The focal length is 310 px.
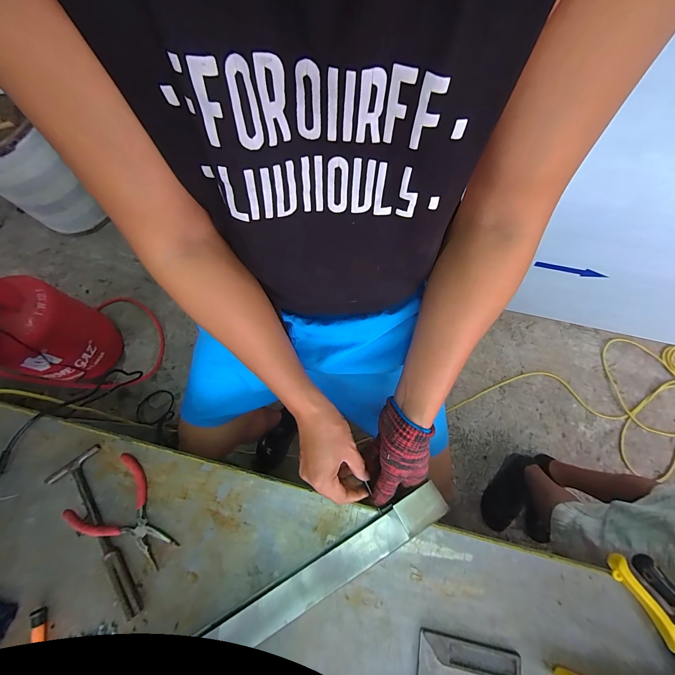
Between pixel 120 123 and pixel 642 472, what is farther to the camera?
pixel 642 472

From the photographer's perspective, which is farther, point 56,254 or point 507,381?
point 56,254

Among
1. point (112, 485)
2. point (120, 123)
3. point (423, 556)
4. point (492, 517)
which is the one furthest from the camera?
point (492, 517)

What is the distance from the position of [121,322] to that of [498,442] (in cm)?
160.2

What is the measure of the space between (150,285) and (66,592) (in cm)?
121.1

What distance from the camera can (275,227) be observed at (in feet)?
0.92

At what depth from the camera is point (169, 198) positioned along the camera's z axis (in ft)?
0.87

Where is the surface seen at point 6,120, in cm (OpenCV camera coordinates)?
(-121.8, -79.9, 115.7)

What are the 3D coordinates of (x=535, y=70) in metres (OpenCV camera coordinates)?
(0.122, -0.165, 0.194)

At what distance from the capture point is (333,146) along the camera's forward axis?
0.755ft

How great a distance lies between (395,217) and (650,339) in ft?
4.74

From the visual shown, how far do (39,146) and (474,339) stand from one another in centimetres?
174.7

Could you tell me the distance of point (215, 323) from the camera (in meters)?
0.34

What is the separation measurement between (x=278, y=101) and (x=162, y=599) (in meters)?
0.56

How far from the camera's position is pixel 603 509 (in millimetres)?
701

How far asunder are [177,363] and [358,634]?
1171 millimetres

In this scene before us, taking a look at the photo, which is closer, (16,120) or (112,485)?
(112,485)

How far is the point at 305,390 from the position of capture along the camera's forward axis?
0.38 metres

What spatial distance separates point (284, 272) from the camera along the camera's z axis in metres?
0.34

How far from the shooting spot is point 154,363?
1282 millimetres

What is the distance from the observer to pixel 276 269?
0.34 m

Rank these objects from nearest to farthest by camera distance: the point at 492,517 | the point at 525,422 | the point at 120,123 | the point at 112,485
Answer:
the point at 120,123 → the point at 112,485 → the point at 492,517 → the point at 525,422

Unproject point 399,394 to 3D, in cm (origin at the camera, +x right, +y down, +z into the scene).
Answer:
(7.8, 7.1, 39.6)
